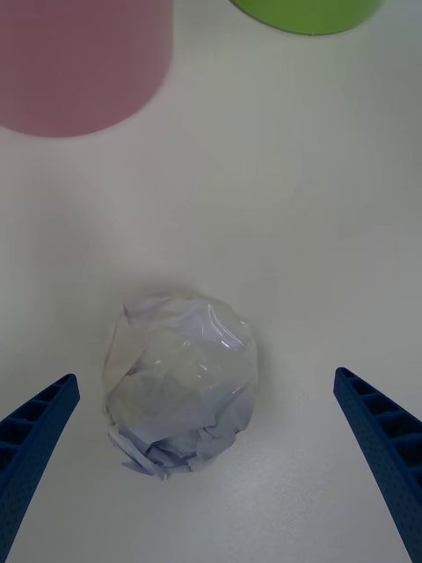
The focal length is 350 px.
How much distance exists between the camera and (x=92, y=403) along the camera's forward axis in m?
0.183

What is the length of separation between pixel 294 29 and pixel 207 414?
0.271 meters

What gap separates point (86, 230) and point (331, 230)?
15.0 centimetres

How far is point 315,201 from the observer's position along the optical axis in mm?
221

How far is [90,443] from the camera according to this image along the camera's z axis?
0.586ft

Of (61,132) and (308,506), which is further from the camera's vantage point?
(61,132)

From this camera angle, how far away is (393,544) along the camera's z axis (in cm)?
18.3

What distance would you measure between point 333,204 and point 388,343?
92mm

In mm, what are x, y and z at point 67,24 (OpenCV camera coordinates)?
(-62, -113, 149)

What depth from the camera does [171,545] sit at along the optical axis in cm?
17.3

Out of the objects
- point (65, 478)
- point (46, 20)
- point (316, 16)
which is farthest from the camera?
point (316, 16)

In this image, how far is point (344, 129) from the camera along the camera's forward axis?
0.237 m

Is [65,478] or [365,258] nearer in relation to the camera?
[65,478]

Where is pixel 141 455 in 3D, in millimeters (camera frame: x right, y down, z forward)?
(-26, 65, 130)

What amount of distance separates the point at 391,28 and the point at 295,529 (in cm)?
35.0

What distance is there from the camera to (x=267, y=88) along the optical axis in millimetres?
240

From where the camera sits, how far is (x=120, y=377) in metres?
0.131

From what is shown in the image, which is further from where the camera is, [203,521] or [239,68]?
[239,68]

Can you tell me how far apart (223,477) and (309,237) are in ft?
0.479

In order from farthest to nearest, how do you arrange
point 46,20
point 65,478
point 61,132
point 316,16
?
point 316,16
point 61,132
point 65,478
point 46,20

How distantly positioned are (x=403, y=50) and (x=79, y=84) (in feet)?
0.793

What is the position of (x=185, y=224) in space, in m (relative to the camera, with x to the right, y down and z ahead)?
(-0.015, -0.035, 0.210)

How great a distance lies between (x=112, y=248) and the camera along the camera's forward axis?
0.203 metres
